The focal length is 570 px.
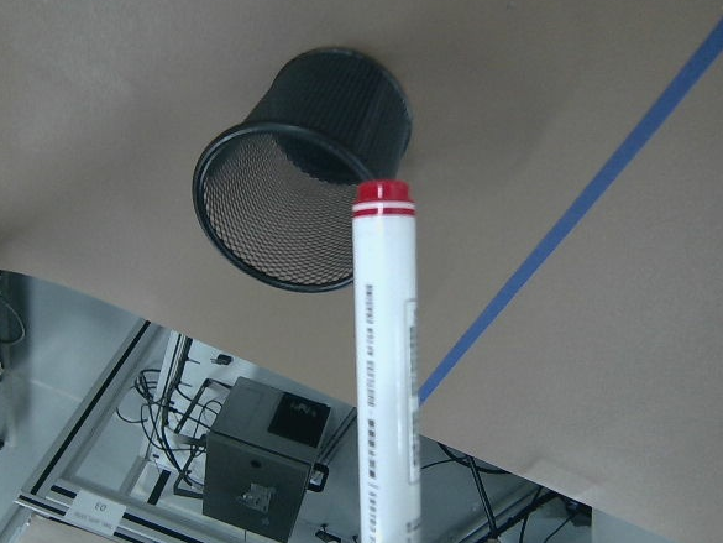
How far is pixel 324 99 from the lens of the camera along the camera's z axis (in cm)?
25.9

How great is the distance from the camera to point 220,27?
0.312 m

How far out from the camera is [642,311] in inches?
14.84

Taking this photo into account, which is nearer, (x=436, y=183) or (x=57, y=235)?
(x=436, y=183)

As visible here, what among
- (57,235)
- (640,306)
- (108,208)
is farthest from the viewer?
(57,235)

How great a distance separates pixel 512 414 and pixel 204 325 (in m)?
0.263

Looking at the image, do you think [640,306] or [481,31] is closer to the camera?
[481,31]

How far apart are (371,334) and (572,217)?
25.9cm

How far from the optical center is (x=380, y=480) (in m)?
0.124

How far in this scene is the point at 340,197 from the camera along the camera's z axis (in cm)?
34.6

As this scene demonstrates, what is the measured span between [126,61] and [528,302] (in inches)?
11.61

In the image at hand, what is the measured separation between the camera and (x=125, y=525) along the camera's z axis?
91.1 cm

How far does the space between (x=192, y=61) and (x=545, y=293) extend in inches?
10.37

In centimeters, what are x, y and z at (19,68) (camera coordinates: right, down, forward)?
(-21.3, -12.6, 35.3)

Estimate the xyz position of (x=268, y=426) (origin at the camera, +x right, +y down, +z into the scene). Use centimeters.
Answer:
(-26.1, 43.5, 160.4)

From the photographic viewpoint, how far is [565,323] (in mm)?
397

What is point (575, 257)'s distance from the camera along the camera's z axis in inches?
14.24

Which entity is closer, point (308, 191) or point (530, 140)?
point (530, 140)

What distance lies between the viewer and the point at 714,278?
350 mm

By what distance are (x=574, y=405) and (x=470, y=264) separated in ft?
0.511

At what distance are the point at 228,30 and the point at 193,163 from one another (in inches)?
3.74

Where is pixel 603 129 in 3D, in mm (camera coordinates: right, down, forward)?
(128, -75, 306)

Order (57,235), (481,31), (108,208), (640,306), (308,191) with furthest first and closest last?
(57,235) > (108,208) > (640,306) > (308,191) > (481,31)
